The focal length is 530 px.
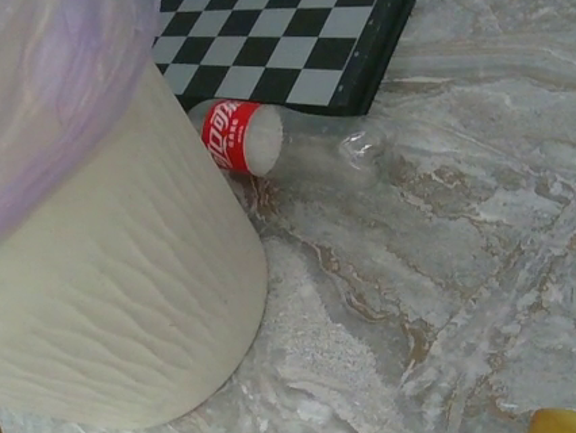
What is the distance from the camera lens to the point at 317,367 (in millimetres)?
376

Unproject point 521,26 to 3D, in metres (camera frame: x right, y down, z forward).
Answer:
(0.205, -0.167, 0.480)

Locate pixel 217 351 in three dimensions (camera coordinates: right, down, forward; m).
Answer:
(-0.050, 0.094, 0.363)

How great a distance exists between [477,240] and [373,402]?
13.9cm

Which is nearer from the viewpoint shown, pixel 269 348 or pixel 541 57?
pixel 269 348

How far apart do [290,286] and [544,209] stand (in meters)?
0.194

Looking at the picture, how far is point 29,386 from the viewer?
0.887 feet

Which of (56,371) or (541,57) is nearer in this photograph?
(56,371)

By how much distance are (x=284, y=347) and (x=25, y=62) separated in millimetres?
275

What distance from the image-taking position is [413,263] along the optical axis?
0.395m

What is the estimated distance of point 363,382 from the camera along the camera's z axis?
0.360 meters

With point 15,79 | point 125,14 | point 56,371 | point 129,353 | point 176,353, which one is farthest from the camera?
point 176,353

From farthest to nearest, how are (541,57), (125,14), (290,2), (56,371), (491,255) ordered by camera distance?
(290,2), (541,57), (491,255), (56,371), (125,14)

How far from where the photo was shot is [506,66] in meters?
0.462

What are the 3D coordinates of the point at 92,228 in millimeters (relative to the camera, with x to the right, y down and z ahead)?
(-89, 5, 236)

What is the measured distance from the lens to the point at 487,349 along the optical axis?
0.345 m

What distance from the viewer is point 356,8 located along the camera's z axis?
505mm

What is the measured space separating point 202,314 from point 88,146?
15.3 cm

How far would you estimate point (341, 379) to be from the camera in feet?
1.198

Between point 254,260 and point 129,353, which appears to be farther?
point 254,260

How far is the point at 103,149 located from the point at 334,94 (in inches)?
10.55

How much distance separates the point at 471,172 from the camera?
1.375 feet

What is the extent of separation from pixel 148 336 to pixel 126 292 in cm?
4.2
